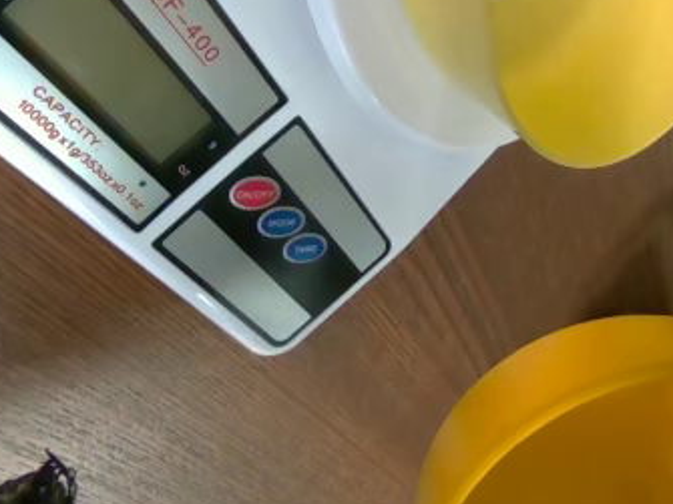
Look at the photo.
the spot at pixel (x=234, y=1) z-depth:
166 millimetres.
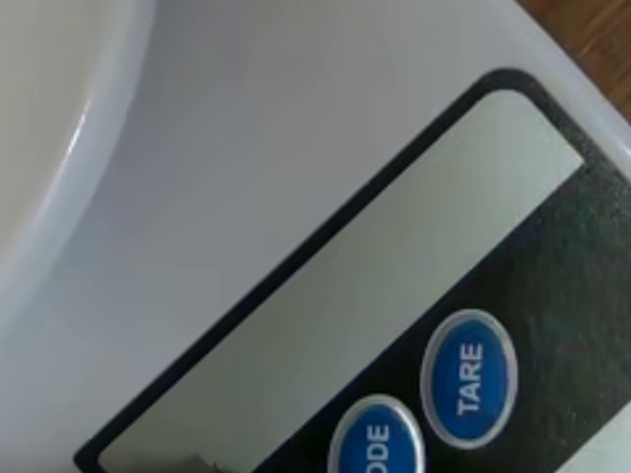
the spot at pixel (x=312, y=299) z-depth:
98 millimetres.
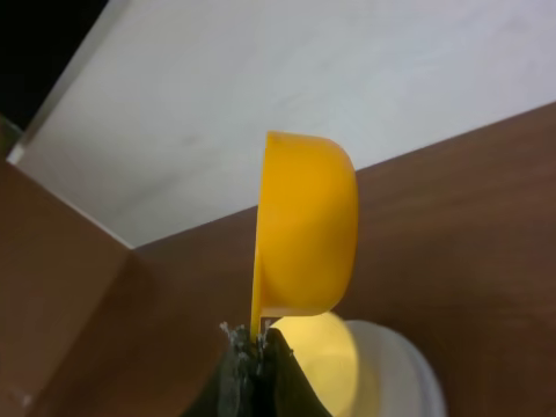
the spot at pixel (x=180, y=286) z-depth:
688 millimetres.
